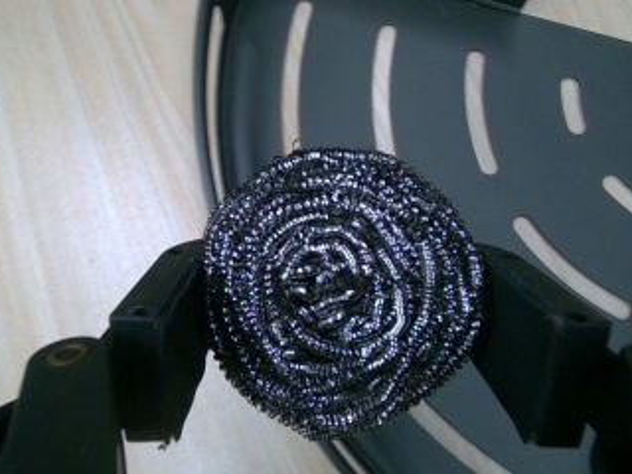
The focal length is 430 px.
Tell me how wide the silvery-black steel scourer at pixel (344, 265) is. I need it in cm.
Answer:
The silvery-black steel scourer at pixel (344, 265) is approximately 5.0 cm in width.
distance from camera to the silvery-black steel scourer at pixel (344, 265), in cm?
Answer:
Relative to the camera, the silvery-black steel scourer at pixel (344, 265) sits at a depth of 7.3 cm.
